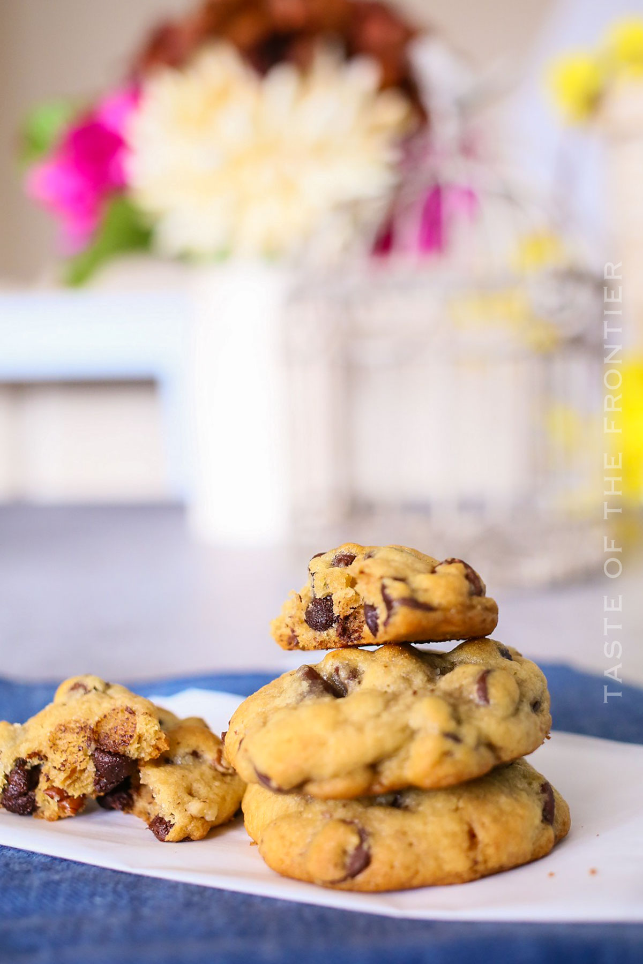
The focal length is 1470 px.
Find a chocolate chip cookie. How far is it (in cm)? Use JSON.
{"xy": [390, 720], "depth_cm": 32.1}
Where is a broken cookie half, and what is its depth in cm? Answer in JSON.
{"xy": [181, 785], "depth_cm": 35.5}
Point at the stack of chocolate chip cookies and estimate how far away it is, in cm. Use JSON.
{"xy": [396, 732], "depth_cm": 31.9}
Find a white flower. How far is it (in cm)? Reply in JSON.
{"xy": [259, 150], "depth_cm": 81.6}
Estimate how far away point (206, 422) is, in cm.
97.9
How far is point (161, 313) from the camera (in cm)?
109.3
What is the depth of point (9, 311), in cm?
107.4
